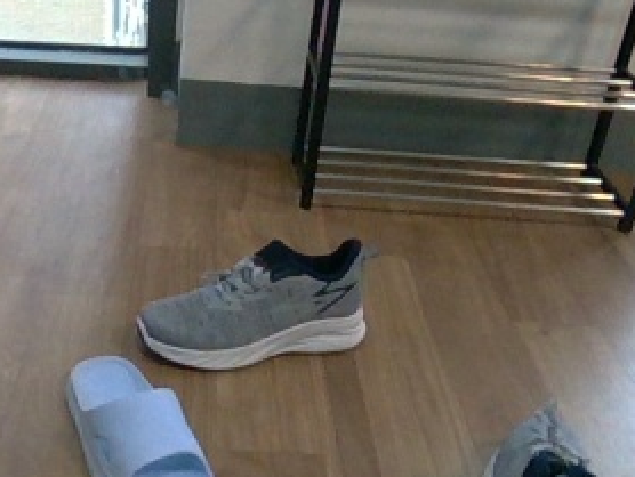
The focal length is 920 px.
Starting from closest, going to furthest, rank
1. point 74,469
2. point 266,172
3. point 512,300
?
point 74,469 → point 512,300 → point 266,172

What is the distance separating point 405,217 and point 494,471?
585mm

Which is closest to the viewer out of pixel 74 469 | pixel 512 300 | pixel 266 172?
pixel 74 469

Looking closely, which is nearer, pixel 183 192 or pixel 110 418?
pixel 110 418

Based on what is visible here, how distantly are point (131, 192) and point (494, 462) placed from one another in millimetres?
732

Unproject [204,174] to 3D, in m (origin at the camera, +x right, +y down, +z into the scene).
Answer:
(-0.181, -0.101, 1.450)

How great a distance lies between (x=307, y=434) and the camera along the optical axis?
0.894m

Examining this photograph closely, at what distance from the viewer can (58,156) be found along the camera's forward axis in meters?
1.470

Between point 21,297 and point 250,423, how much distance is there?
1.174 ft

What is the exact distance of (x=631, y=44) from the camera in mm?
1531

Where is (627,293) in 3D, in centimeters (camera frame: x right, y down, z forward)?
(38.4, 7.2, 122.6)

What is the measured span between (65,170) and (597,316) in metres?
0.805

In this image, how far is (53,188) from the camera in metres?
1.359

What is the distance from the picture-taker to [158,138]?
158.0cm

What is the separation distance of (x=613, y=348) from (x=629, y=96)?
55.6 centimetres

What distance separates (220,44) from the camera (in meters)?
1.480

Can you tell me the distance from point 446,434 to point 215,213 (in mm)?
545

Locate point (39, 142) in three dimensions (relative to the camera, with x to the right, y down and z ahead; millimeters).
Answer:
(-471, -165, 1515)

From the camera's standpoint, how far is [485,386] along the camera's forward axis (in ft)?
3.305

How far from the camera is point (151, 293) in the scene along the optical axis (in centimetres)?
110.7

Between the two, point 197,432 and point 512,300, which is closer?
point 197,432

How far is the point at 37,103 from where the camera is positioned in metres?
1.695
